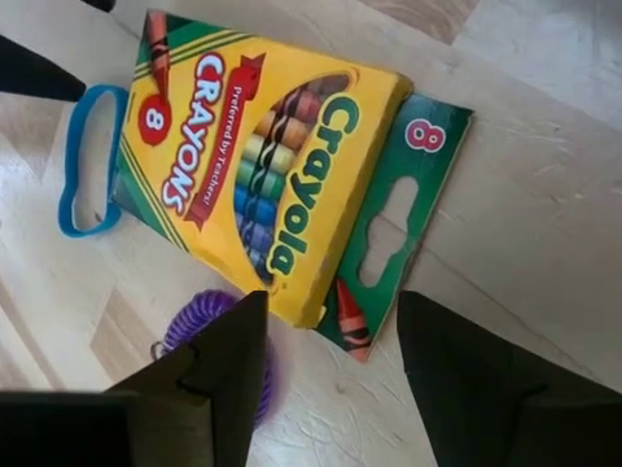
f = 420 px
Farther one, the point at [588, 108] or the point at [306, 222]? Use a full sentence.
As for the point at [588, 108] and the point at [306, 222], the farther away is the point at [306, 222].
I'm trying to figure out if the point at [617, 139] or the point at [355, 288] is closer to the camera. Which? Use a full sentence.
From the camera's viewpoint, the closer of the point at [617, 139] and the point at [355, 288] is the point at [617, 139].
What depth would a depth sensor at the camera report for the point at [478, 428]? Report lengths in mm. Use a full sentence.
The point at [478, 428] has a depth from the camera of 69 millimetres.
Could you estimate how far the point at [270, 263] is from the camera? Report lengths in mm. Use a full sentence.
In camera coordinates, the point at [270, 263] has a depth of 119 millimetres.
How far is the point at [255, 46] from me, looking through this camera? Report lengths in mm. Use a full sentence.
From where the picture was taken, the point at [255, 46] is about 119 millimetres away.
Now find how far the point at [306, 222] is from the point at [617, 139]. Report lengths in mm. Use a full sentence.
The 3D distance between the point at [617, 139] and the point at [306, 222] comes to 70 millimetres.
